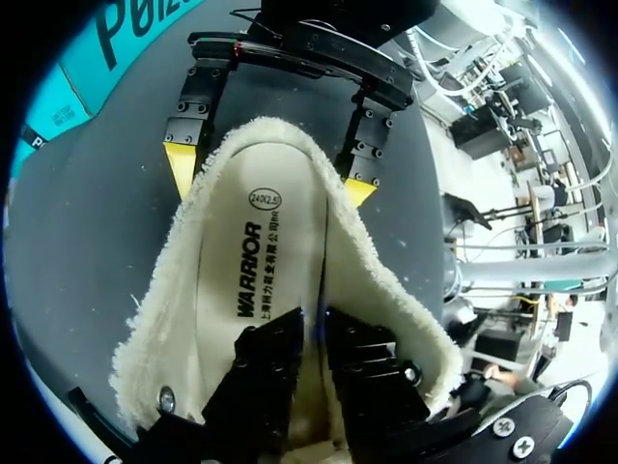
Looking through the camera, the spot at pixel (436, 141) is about 152.1 cm away.
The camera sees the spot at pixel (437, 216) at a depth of 20.5 cm.
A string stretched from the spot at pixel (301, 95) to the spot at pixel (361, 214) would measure 12.4 cm.
